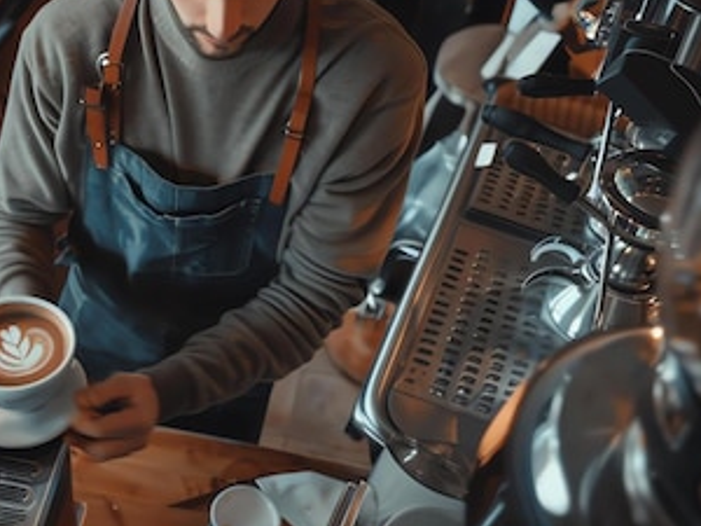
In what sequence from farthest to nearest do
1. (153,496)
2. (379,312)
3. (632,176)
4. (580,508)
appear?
1. (379,312)
2. (153,496)
3. (632,176)
4. (580,508)

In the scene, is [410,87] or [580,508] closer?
[580,508]

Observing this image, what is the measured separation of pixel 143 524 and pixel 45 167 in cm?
49

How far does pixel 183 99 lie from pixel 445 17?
5.85 feet

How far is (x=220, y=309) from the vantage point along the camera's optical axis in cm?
158

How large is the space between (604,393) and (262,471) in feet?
2.92

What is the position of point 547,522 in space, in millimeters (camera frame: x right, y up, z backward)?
(97, -129, -534)

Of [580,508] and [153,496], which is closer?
[580,508]

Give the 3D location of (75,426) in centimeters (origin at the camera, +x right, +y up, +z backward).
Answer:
(-29, -17, -106)

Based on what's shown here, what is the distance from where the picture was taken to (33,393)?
1.00m

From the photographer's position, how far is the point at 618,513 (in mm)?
518

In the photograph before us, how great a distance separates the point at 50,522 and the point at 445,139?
5.17ft

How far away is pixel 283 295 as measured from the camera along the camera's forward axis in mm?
1424

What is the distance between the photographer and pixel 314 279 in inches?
55.5

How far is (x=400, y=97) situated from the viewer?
4.26 feet

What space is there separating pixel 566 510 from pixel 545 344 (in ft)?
2.50

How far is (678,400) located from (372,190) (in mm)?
873

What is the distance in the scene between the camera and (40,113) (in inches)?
51.3

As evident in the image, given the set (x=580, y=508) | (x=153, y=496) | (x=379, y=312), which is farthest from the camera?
(x=379, y=312)

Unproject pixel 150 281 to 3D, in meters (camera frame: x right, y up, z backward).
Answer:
(-0.30, -0.03, -1.52)

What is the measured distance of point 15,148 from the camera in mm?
1350

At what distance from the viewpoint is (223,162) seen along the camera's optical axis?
4.45 feet

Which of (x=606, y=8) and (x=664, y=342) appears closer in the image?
(x=664, y=342)
